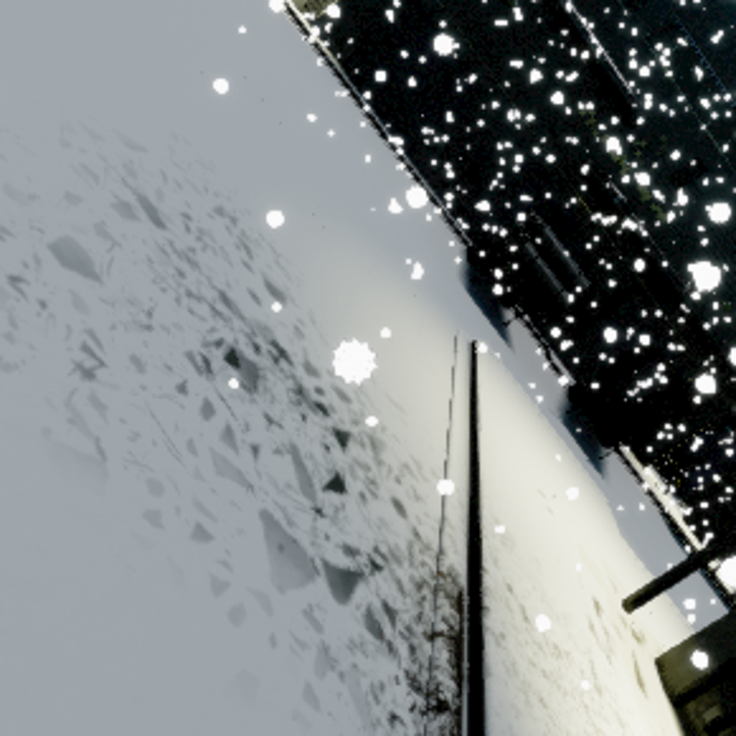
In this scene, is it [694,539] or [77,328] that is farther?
[694,539]

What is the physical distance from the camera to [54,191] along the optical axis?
624 centimetres

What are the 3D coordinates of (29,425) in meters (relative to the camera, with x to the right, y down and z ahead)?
(-1.72, 0.28, 4.39)

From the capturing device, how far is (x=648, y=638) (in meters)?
13.1

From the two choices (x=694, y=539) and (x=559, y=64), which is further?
(x=694, y=539)

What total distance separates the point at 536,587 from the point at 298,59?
66.8 ft

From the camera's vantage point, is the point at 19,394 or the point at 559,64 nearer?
the point at 19,394

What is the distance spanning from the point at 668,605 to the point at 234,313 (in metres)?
13.5

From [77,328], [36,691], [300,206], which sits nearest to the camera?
[36,691]

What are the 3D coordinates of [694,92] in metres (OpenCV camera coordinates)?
(13.99, -11.84, 33.08)

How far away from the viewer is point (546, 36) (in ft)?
109

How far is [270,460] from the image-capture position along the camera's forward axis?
643cm

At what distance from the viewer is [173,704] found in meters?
4.02

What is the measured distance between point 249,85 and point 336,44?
20519 mm

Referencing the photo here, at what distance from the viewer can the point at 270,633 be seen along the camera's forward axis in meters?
4.99

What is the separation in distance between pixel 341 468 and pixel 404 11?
101 feet

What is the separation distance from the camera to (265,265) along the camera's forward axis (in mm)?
9422

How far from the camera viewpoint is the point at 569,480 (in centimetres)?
1650

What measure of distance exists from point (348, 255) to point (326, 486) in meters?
7.18

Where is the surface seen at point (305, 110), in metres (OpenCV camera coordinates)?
(-1.46, -6.33, 19.78)

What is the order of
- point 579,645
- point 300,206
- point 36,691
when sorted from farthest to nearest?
point 300,206 → point 579,645 → point 36,691

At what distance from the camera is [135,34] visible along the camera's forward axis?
11.0 meters

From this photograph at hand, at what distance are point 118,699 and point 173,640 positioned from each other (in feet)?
1.74
